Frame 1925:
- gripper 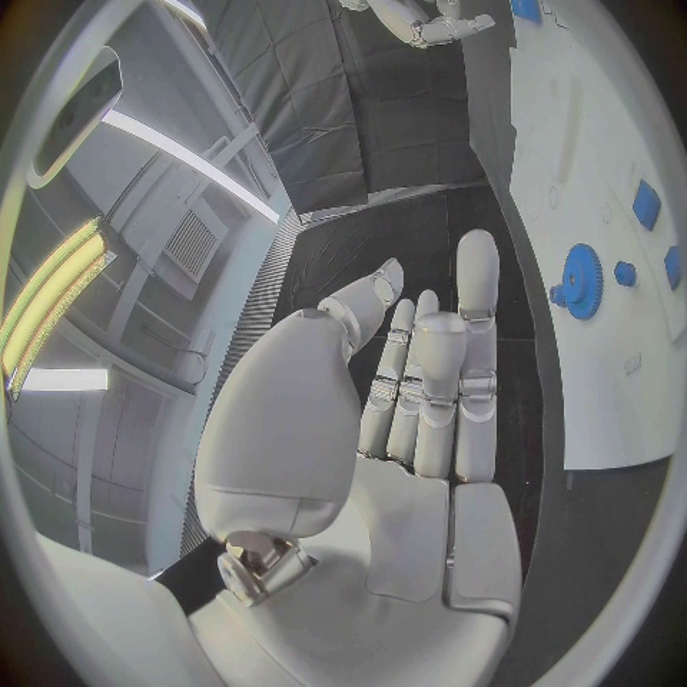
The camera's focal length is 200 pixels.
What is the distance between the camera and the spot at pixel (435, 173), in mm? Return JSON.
{"answer_mm": 826}
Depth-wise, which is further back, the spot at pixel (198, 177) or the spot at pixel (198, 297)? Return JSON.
{"answer": "spot at pixel (198, 297)"}
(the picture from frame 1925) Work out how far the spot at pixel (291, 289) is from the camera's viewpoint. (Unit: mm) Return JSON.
{"answer_mm": 1269}
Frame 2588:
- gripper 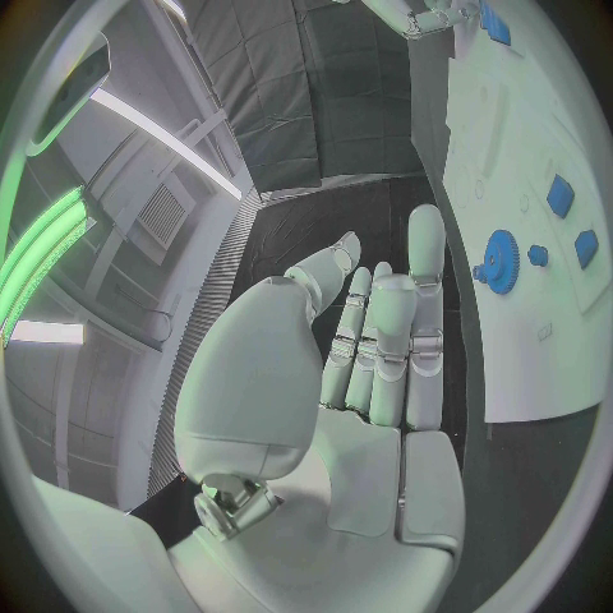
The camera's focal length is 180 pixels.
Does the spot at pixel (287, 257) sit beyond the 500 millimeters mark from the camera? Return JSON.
{"answer": true}
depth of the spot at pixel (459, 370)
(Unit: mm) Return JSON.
{"answer_mm": 535}
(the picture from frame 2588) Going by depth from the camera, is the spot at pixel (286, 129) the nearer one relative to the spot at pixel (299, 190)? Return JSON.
{"answer": true}
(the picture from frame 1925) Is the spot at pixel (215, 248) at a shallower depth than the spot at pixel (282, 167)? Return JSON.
{"answer": false}
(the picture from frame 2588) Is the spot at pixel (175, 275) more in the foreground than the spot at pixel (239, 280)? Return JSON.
{"answer": false}
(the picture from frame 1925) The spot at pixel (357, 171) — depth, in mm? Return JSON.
{"answer_mm": 957}
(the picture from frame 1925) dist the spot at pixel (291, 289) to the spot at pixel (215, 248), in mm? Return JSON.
{"answer_mm": 1189}
